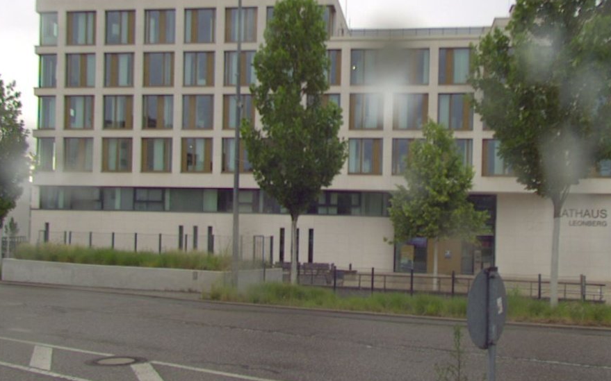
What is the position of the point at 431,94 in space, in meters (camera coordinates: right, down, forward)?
(9.26, -6.79, 51.04)

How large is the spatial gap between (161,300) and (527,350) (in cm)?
1126

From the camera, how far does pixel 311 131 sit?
17888 millimetres

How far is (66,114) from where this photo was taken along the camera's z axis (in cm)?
5596

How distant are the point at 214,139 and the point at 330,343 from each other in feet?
145

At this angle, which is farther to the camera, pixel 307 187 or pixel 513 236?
pixel 513 236

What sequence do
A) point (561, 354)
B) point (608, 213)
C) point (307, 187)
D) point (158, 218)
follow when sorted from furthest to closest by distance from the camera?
1. point (158, 218)
2. point (608, 213)
3. point (307, 187)
4. point (561, 354)

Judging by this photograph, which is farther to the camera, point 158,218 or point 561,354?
point 158,218

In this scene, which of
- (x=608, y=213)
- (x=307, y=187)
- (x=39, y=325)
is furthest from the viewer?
(x=608, y=213)

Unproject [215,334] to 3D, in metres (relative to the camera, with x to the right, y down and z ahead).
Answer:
(-1.51, 2.37, 11.66)

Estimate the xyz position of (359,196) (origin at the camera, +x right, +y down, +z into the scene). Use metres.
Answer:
(4.19, 0.44, 53.63)

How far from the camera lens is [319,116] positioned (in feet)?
58.3

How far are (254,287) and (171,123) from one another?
38278 millimetres

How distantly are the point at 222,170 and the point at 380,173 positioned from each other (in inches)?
482

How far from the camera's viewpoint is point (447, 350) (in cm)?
974

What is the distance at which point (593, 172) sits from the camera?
15.4 meters

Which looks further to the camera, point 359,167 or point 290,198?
point 359,167

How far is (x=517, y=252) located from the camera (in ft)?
168

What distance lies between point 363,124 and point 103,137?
20348mm

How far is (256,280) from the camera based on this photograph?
67.4 feet

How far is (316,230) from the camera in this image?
52960mm

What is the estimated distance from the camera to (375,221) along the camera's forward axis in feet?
175

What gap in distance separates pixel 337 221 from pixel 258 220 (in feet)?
20.0
